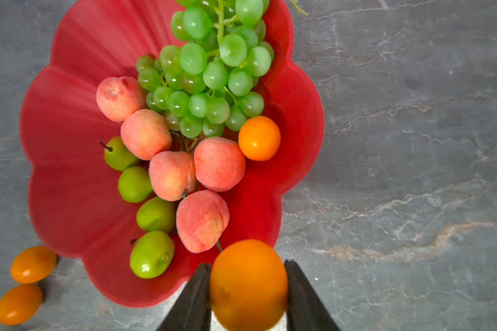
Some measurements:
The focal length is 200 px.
How far ahead of the fingertips is the fruit bowl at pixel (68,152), measured along the gripper's pointing direction? In m, please. Number only. 0.109
Give the two-axis move, ignoring depth, that centers the gripper on the fruit bowl. In m, please. Number only. Count right and up as positive. [-0.171, 0.007]
What's the straight-line gap from fingertip to the tangerine? In m, please. Number only. 0.022
